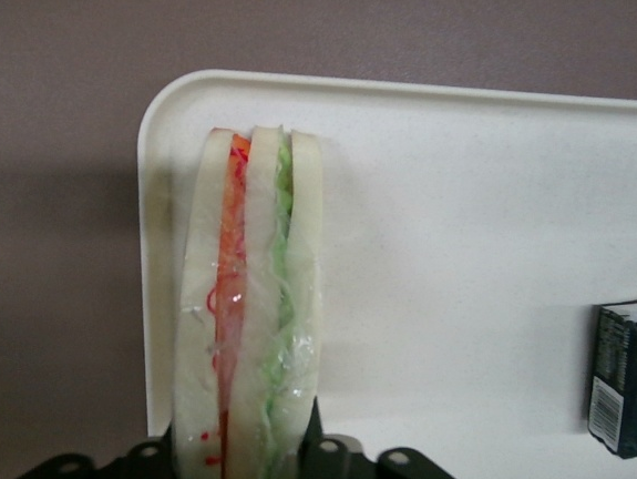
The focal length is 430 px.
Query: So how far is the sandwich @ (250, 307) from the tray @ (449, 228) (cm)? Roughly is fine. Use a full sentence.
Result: The segment joining the sandwich @ (250, 307) and the tray @ (449, 228) has a length of 12cm.
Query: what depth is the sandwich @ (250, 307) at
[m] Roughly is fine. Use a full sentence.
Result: In this image, the depth of the sandwich @ (250, 307) is roughly 0.13m.
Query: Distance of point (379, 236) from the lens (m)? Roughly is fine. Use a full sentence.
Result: The camera is separated from point (379, 236) by 0.21m.
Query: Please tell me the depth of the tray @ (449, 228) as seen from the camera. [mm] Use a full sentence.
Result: In this image, the depth of the tray @ (449, 228) is roughly 212mm.
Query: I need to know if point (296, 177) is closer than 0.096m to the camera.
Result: No.
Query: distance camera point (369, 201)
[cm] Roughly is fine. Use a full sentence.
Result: Point (369, 201) has a depth from the camera of 21cm.
